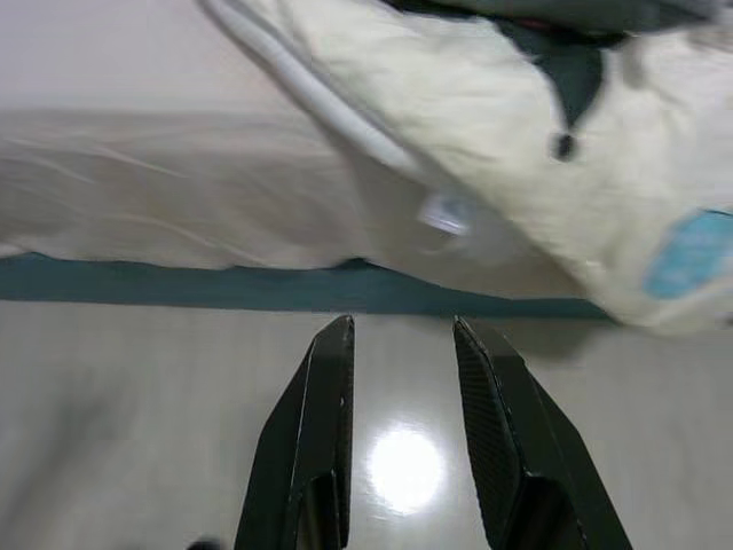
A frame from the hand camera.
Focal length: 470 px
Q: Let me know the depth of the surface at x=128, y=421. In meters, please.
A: The estimated depth of the surface at x=128, y=421 from the camera is 0.793 meters.
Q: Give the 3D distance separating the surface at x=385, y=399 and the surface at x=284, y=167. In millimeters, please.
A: The actual distance between the surface at x=385, y=399 and the surface at x=284, y=167 is close to 451 millimeters.
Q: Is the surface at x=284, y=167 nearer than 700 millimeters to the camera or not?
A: yes
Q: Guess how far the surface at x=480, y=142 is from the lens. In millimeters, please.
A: The distance from the camera to the surface at x=480, y=142 is 353 millimeters.
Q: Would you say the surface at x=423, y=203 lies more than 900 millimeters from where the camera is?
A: no
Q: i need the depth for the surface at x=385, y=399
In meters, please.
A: The camera is separated from the surface at x=385, y=399 by 0.752 meters.
